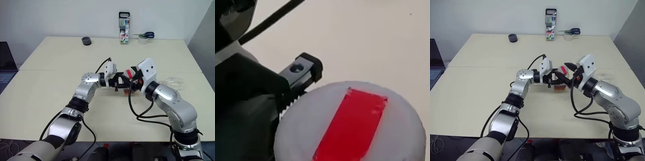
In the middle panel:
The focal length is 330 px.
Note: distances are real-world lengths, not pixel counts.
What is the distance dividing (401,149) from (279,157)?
0.034 meters

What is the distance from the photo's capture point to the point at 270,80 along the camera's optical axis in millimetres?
152

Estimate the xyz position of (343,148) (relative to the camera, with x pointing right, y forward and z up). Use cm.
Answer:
(0.6, 9.2, -1.9)

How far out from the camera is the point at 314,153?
92 mm

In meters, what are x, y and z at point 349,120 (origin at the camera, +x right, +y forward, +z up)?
(0.008, 0.099, -0.012)

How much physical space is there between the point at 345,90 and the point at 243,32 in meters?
0.058

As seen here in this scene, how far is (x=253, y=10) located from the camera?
131mm

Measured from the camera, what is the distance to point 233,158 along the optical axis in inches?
2.83

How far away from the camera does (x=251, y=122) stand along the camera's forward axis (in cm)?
8.3

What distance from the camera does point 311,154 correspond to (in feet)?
0.303

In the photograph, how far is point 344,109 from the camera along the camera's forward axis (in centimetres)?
10.2

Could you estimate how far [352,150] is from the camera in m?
0.092

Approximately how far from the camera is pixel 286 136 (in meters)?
0.100

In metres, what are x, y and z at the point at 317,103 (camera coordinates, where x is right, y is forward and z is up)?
(-0.001, 0.107, -0.007)
